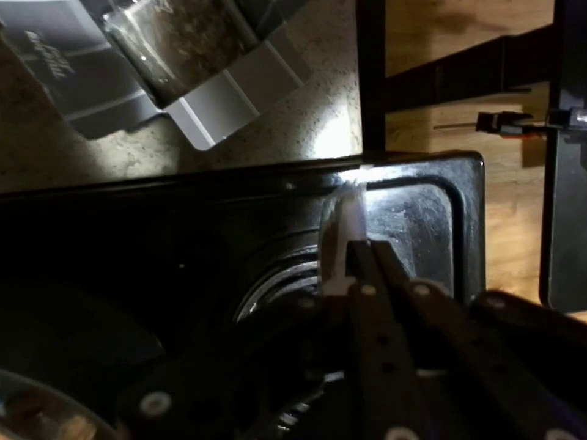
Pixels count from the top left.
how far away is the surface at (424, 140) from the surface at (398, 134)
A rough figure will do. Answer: ~8 cm
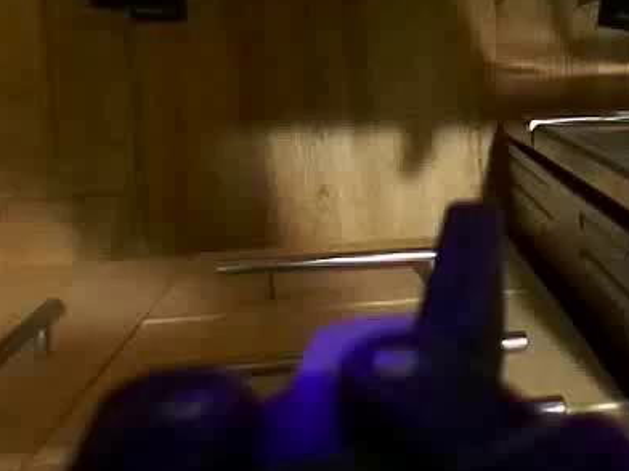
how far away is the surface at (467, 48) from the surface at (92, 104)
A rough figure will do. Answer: ~38 cm
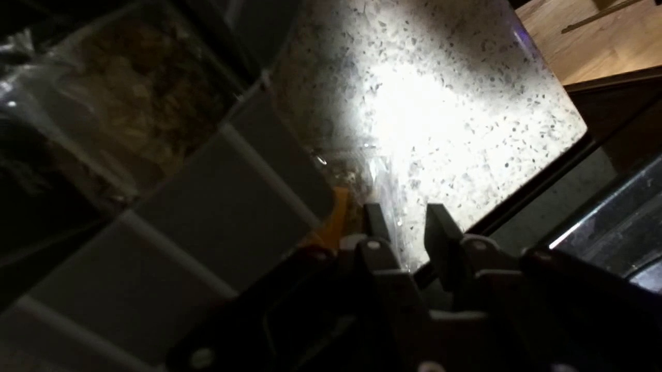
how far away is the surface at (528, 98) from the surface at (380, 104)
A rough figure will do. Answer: ~9 cm
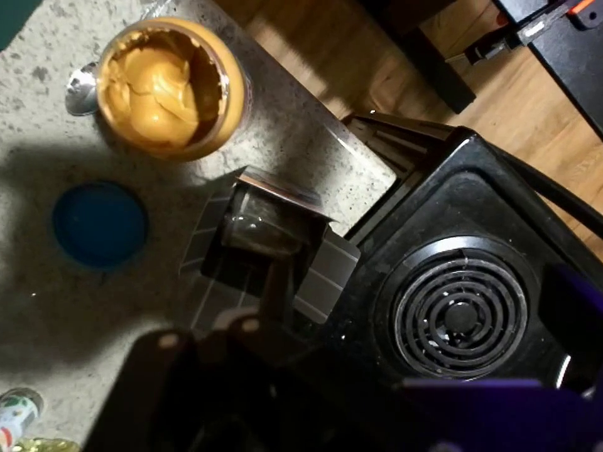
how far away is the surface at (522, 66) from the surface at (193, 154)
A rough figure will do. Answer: ~127 cm
